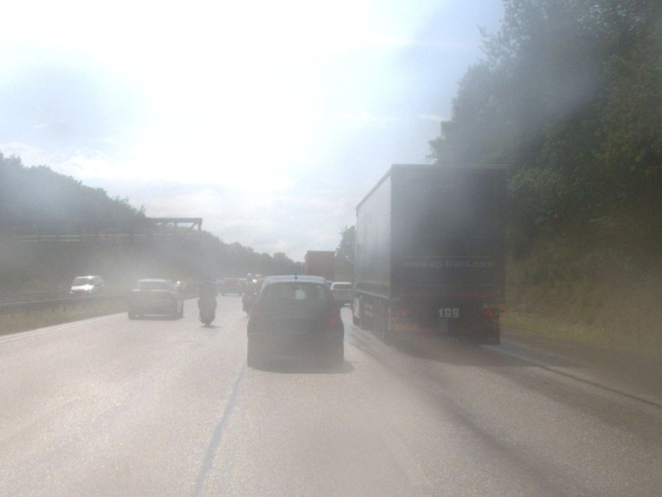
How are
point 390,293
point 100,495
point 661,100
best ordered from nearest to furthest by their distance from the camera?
point 100,495 < point 390,293 < point 661,100

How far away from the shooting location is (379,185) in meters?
28.2

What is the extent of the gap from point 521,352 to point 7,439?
15.9m

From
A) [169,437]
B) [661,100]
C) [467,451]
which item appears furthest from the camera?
[661,100]

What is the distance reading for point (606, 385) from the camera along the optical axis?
54.5ft

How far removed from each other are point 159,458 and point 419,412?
4365 millimetres

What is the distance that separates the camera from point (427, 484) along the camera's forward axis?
27.3 ft

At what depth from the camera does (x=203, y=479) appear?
856 cm

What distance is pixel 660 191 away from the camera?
152 ft

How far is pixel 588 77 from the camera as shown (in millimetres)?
43801

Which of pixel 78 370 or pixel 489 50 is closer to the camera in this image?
pixel 78 370

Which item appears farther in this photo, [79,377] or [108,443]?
[79,377]

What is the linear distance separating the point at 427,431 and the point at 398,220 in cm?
1269

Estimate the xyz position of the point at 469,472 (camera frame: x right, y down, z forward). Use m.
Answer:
(1.14, 1.76, 8.95)

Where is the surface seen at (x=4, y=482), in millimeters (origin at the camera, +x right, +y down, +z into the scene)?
(-2492, 1698, 8208)

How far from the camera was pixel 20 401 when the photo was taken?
13.3 m

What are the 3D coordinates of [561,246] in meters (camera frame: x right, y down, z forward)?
(12.14, -0.09, 57.72)

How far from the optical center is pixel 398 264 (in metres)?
23.8

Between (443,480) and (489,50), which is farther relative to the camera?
(489,50)

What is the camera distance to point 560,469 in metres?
9.20

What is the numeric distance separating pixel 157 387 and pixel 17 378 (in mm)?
2817

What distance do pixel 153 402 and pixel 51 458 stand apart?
424 centimetres

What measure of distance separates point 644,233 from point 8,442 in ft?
120
